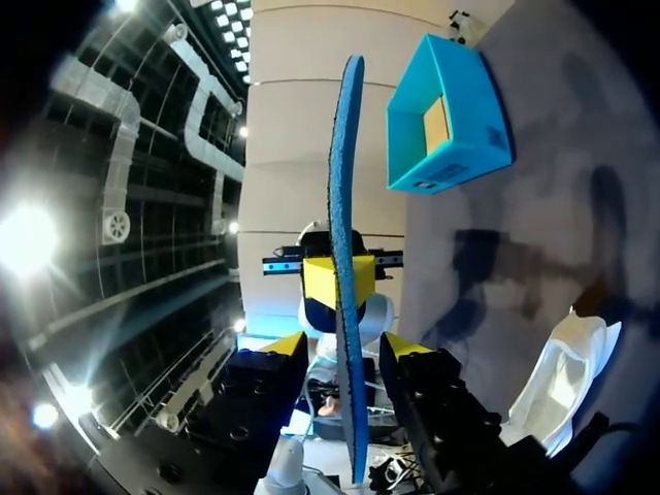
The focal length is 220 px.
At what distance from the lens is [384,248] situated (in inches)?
74.53

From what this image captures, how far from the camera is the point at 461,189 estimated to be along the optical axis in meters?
0.462

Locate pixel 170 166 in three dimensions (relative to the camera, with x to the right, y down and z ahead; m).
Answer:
(-3.927, -1.967, 3.429)

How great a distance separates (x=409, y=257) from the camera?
81.9cm

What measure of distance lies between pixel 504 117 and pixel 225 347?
7314 millimetres

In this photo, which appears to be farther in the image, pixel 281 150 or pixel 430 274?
pixel 281 150

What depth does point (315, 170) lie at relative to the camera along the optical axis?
1.782 meters

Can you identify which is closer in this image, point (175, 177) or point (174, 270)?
point (175, 177)

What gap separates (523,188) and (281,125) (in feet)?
6.283

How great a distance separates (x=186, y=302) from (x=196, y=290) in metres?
0.494

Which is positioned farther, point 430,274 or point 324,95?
point 324,95

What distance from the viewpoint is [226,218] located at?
18.561 feet

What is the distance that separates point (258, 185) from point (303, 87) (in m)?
0.993

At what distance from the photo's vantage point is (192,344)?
4.295 meters

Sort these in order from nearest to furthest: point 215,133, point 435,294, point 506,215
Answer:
point 506,215 → point 435,294 → point 215,133

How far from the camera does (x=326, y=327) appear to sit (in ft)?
0.760

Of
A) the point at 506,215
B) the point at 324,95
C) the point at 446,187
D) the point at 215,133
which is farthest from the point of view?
the point at 215,133

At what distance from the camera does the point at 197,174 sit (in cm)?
447.9

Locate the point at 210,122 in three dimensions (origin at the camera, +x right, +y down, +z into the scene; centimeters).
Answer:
(-343.9, -338.3, 403.7)

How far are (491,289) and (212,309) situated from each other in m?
6.630

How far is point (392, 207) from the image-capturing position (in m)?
1.859

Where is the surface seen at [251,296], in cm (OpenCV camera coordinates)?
(-89.5, 41.0, 191.7)

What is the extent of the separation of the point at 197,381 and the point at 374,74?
6753mm
